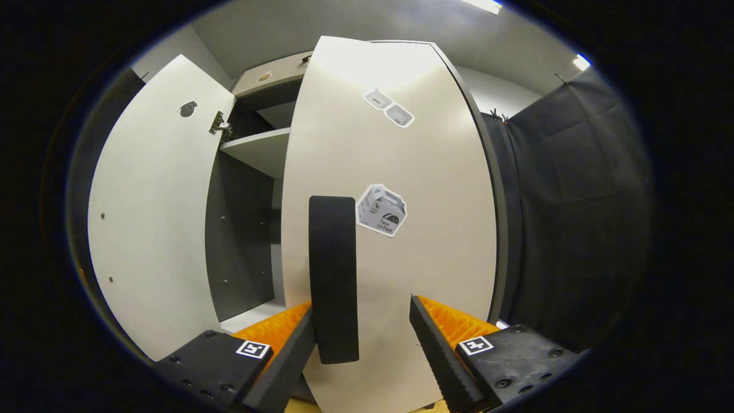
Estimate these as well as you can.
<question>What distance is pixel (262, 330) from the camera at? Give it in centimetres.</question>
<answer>Around 8.1 centimetres.</answer>
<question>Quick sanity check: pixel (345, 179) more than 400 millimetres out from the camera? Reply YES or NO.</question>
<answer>NO</answer>
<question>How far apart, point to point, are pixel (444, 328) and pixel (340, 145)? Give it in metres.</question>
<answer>It comes to 0.223 metres.</answer>
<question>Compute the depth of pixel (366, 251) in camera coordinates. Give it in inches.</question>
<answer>Estimated at 7.9 inches.</answer>
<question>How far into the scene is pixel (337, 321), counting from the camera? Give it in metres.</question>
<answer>Its depth is about 0.115 metres.</answer>
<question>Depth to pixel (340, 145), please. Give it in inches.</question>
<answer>Maybe 8.7 inches.</answer>
